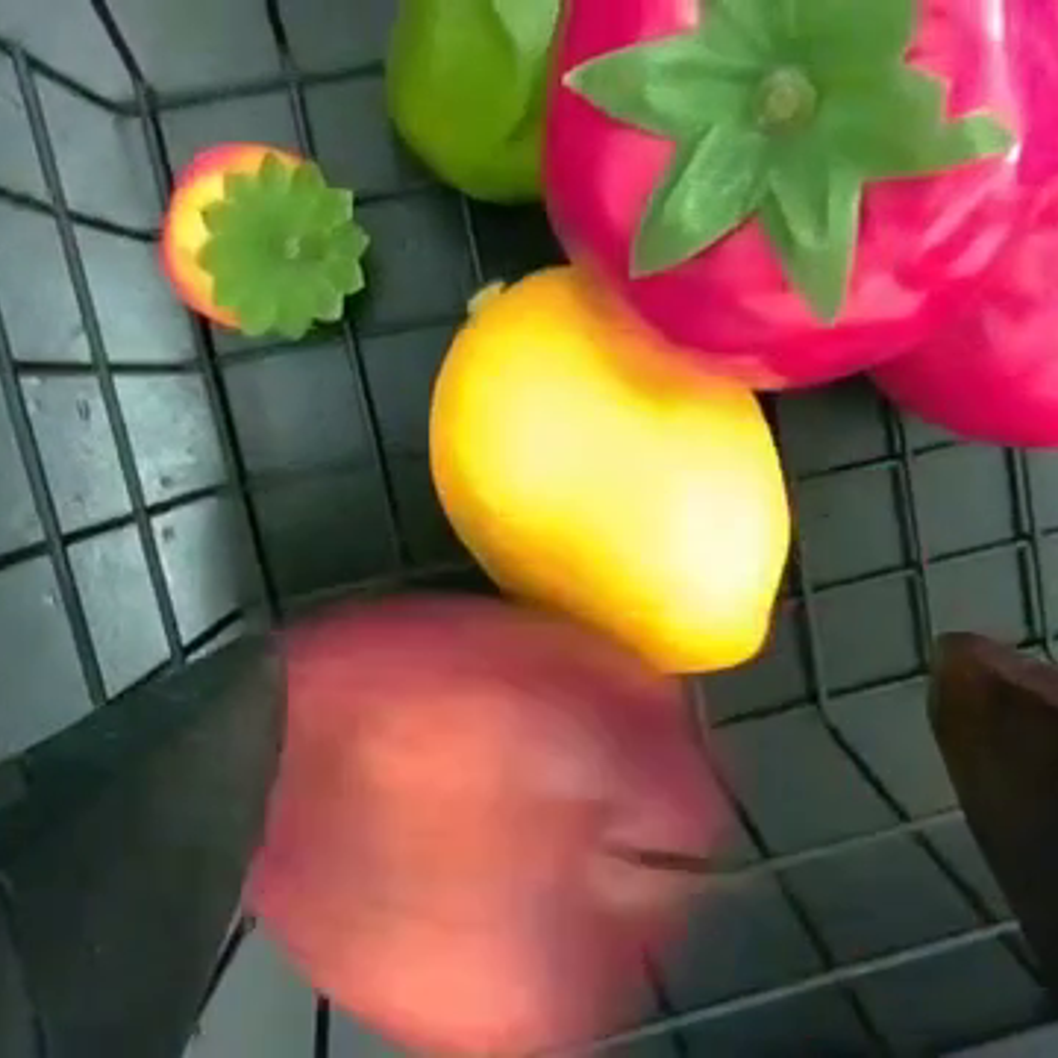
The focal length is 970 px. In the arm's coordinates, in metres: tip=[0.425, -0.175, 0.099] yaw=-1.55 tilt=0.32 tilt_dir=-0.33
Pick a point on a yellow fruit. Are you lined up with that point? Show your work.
Yellow fruit: pixel (601, 451)
Where the gripper would land: (573, 621)
Error right in the image ≈ 0.004 m
Error up in the image ≈ 0.028 m
Image right, in the arm's axes = (cos(yaw), sin(yaw)) = (cos(-1.55), sin(-1.55)) = (0.021, -1.000)
Image up, in the arm's axes = (-sin(yaw), cos(yaw)) = (1.000, 0.021)
Move = error right * image right + error up * image up = 0.004 * (0.021, -1.000) + 0.028 * (1.000, 0.021) = (0.028, -0.003) m
Target = tip + move = (0.425, -0.175) + (0.028, -0.003) = (0.453, -0.178) m
Distance to move = sqrt(0.028^2 + (-0.003)^2) = 0.028 m
Lined up (within 0.02 m)? 0.028 >= 0.02, so no
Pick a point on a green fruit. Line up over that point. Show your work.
Green fruit: pixel (471, 45)
Where the gripper would land: (573, 621)
Error right in the image ≈ -0.017 m
Error up in the image ≈ 0.091 m
Image right, in the arm's axes = (cos(yaw), sin(yaw)) = (cos(-1.55), sin(-1.55)) = (0.021, -1.000)
Image up, in the arm's axes = (-sin(yaw), cos(yaw)) = (1.000, 0.021)
Move = error right * image right + error up * image up = -0.017 * (0.021, -1.000) + 0.091 * (1.000, 0.021) = (0.091, 0.019) m
Target = tip + move = (0.425, -0.175) + (0.091, 0.019) = (0.516, -0.156) m
Distance to move = sqrt(0.091^2 + 0.019^2) = 0.093 m
Lined up already (within 0.02 m)? 0.093 >= 0.02, so no
